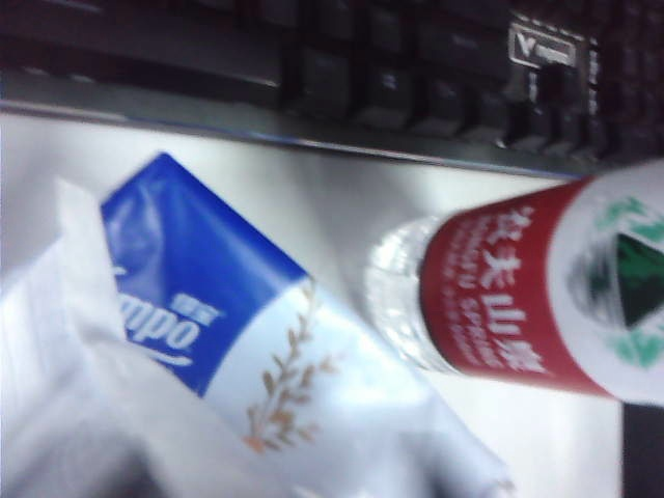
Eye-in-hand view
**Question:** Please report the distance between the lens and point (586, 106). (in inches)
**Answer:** I'd say 8.8in.

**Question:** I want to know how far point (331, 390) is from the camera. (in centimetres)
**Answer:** It's 11.5cm away.

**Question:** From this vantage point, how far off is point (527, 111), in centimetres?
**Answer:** 19.7cm.

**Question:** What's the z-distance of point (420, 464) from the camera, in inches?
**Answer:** 4.9in from the camera.

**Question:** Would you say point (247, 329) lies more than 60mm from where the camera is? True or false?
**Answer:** True

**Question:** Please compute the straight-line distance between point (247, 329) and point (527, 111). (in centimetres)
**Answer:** roughly 15.4cm

